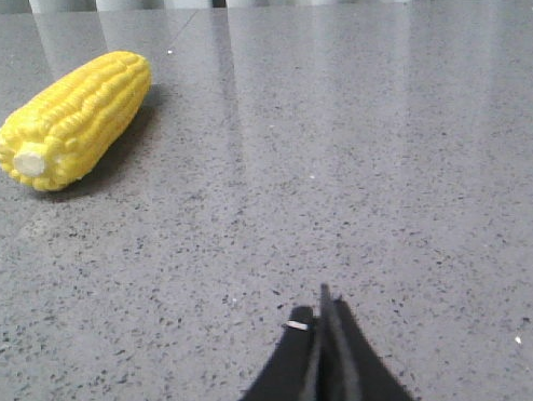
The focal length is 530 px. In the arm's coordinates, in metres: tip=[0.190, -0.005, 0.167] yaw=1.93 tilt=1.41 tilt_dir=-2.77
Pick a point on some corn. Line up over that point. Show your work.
Corn: pixel (77, 118)
Where the gripper would land: below the image
Offset right in the image ≈ -0.132 m
Offset up in the image ≈ 0.186 m
Image right, in the arm's axes = (cos(yaw), sin(yaw)) = (cos(1.93), sin(1.93)) = (-0.352, 0.936)
Image up, in the arm's axes = (-sin(yaw), cos(yaw)) = (-0.936, -0.352)
Move = offset right × image right + offset up × image up = -0.132 × (-0.352, 0.936) + 0.186 × (-0.936, -0.352) = (-0.128, -0.189) m
Target = tip + move = (0.190, -0.005) + (-0.128, -0.189) = (0.062, -0.194) m
Length of the move = √((-0.128)² + (-0.189)²) = 0.228 m
Lined up before the move (within 0.02 m)? 0.228 ≥ 0.02, so no
